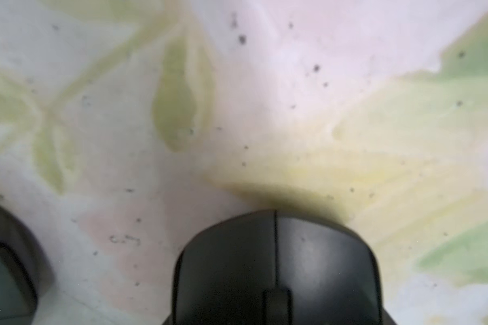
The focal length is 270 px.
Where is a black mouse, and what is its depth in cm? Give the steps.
Position in the image: (236, 285)
Edge pixels: (172, 313), (381, 313)
Size in pixels = 381 - 172 = 209 px
Real size ≈ 5.6 cm
Depth = focal length × real size / size in pixels = 270 × 5.6 / 209 = 7.2 cm
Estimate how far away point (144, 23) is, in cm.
6.1
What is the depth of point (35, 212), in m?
0.08
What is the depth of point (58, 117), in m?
0.07
